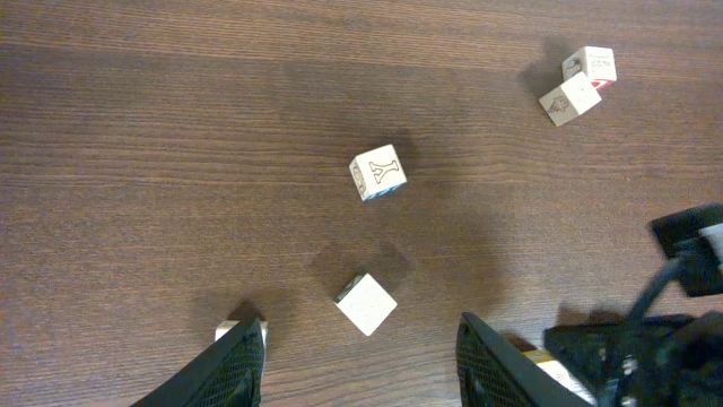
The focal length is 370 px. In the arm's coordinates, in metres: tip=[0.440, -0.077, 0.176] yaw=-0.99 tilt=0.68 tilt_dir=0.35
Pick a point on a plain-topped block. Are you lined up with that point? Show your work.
Plain-topped block: pixel (366, 304)
Going straight down, the gripper lands at: (316, 298)
Offset right in the picture ≈ 0.032 m
Offset up in the picture ≈ -0.003 m
Picture right, in the arm's axes = (cos(yaw), sin(yaw)) = (cos(-0.99), sin(-0.99)) = (0.549, -0.836)
Picture up, in the arm's axes = (-sin(yaw), cos(yaw)) = (0.836, 0.549)
Move = offset right × picture right + offset up × picture up = 0.032 × (0.549, -0.836) + (-0.003) × (0.836, 0.549) = (0.015, -0.028) m
Goal = tip + move = (0.440, -0.077) + (0.015, -0.028) = (0.455, -0.105) m
Length of the move = √(0.015² + (-0.028)²) = 0.032 m
Lined up (within 0.02 m)? 0.032 ≥ 0.02, so no
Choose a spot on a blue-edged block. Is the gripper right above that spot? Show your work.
Blue-edged block: pixel (376, 173)
Going straight down, the gripper lands at: (316, 298)
Offset right in the picture ≈ 0.038 m
Offset up in the picture ≈ 0.090 m
Picture right, in the arm's axes = (cos(yaw), sin(yaw)) = (cos(-0.99), sin(-0.99)) = (0.549, -0.836)
Picture up, in the arm's axes = (-sin(yaw), cos(yaw)) = (0.836, 0.549)
Move = offset right × picture right + offset up × picture up = 0.038 × (0.549, -0.836) + 0.090 × (0.836, 0.549) = (0.096, 0.018) m
Goal = tip + move = (0.440, -0.077) + (0.096, 0.018) = (0.536, -0.059) m
Length of the move = √(0.096² + 0.018²) = 0.098 m
Lined up (within 0.02 m)? 0.098 ≥ 0.02, so no
